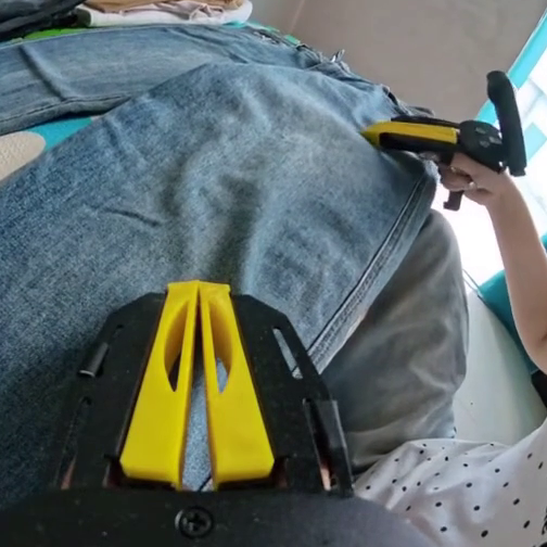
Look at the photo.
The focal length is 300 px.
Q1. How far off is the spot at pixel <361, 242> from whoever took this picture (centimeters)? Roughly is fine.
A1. 30 centimeters from the camera.

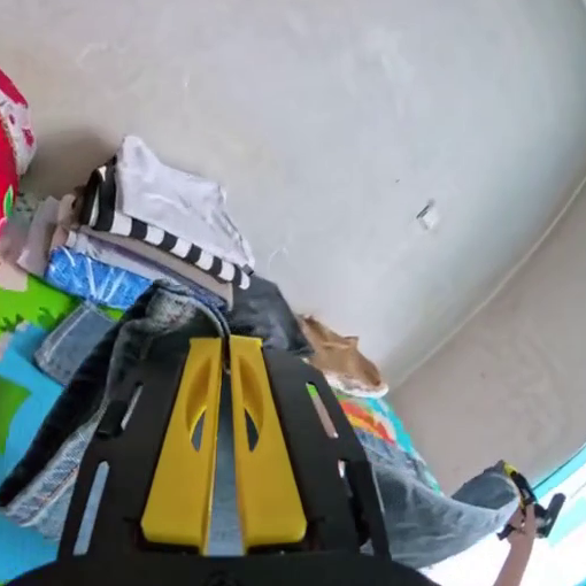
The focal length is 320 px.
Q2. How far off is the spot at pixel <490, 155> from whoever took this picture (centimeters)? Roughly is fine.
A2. 138 centimeters from the camera.

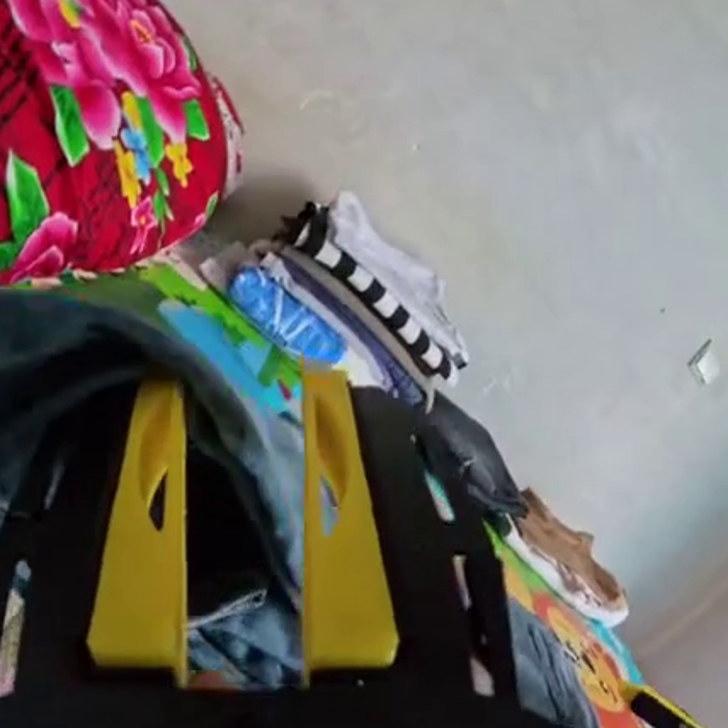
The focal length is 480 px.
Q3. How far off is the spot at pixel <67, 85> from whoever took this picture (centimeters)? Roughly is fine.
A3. 36 centimeters from the camera.

